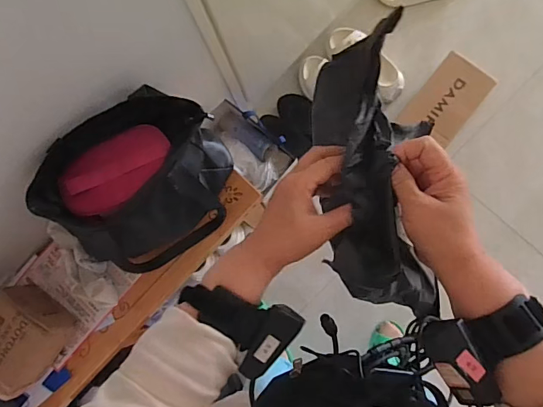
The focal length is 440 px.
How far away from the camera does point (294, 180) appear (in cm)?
38.2

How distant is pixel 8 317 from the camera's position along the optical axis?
804 mm

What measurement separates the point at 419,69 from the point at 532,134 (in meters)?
0.37

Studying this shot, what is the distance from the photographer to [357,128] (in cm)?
39.3

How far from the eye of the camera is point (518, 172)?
1290mm

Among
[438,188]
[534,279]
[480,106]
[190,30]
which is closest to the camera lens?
[438,188]

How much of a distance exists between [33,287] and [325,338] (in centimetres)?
81.5

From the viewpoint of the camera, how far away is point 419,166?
38.4cm

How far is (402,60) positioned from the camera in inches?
53.97

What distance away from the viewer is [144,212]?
75.3 cm

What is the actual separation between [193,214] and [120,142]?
178mm

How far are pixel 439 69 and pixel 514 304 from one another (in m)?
1.02

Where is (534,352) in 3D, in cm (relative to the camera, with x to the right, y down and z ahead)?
(19.8, 11.3, 32.9)

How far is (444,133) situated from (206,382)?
43.38 inches

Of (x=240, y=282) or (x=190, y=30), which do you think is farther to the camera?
(x=190, y=30)

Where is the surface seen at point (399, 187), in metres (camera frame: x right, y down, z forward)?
(0.107, -0.012, 0.378)

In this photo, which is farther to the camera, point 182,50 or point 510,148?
point 510,148

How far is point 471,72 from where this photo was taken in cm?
122.7

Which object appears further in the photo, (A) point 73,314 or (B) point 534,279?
(B) point 534,279

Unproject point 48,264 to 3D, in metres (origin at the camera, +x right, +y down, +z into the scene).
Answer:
(-0.480, 0.133, 0.915)

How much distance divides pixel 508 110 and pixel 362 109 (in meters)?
1.10

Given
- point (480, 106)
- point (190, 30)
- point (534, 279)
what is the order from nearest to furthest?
point (190, 30)
point (534, 279)
point (480, 106)

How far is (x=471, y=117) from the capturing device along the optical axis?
1.28 m
